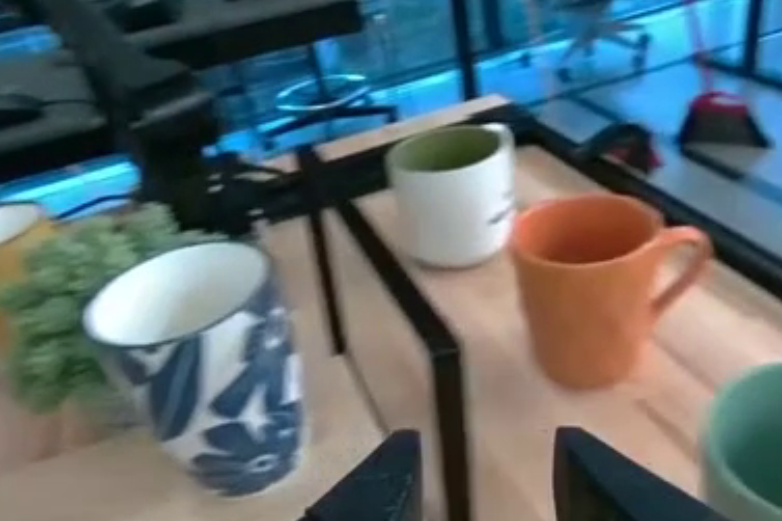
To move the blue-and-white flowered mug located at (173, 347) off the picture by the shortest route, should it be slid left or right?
left
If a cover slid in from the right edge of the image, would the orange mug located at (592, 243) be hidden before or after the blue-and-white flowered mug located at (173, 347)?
before
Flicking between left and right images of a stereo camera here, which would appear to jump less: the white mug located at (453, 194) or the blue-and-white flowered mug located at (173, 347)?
the white mug
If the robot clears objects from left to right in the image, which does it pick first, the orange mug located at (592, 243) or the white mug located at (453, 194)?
the white mug
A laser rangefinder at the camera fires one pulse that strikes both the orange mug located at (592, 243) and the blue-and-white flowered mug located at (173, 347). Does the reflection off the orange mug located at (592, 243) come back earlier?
no
